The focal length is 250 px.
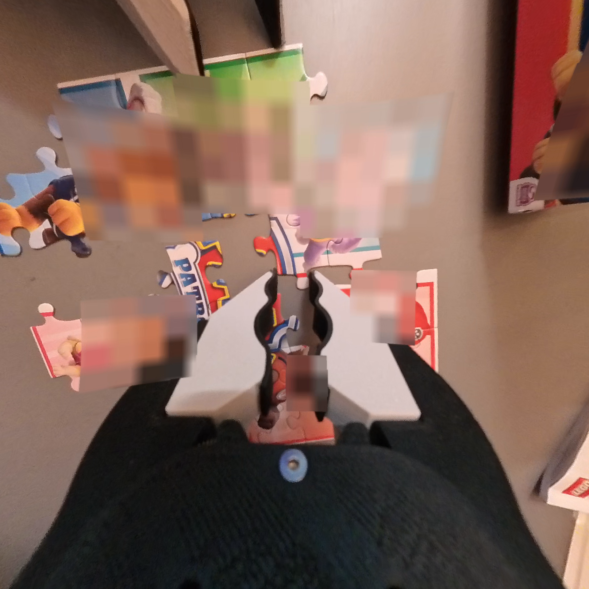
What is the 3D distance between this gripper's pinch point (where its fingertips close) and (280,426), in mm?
116

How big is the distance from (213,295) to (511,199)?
178 millimetres

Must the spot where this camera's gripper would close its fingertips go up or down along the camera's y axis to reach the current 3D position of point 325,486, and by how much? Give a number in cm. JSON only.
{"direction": "down", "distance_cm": 5.1}

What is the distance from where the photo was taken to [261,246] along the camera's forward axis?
0.499 feet

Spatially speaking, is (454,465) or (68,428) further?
(68,428)

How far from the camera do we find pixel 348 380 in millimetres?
72

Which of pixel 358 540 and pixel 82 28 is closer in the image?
pixel 358 540

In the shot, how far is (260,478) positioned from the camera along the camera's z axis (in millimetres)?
48

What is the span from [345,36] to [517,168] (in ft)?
0.37

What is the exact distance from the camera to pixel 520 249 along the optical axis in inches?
6.06

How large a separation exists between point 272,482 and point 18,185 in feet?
0.68

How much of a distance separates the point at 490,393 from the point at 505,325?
0.05 meters

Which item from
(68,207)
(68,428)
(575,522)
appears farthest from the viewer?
(575,522)

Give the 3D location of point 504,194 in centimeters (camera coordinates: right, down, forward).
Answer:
(12.5, -6.0, 14.6)

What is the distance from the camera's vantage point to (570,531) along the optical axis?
0.21 metres

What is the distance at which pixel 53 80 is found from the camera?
130 millimetres

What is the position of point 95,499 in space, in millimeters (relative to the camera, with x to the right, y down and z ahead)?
(-39, 40, 48)

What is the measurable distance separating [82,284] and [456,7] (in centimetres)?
25.8

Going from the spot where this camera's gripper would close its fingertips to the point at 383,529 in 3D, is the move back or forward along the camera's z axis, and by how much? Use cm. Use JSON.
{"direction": "back", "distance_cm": 11.1}

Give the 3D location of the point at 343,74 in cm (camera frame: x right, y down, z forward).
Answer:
(2.6, -11.7, 13.2)

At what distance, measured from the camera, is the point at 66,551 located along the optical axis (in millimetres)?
42

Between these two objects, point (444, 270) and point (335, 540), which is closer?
point (335, 540)

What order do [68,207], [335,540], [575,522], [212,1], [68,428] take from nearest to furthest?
[335,540], [212,1], [68,207], [68,428], [575,522]

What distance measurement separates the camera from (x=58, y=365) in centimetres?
16.8

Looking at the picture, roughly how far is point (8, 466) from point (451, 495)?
0.30 m

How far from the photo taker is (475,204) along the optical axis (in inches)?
5.81

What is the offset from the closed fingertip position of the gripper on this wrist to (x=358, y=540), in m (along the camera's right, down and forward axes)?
(0.011, 0.055, -0.112)
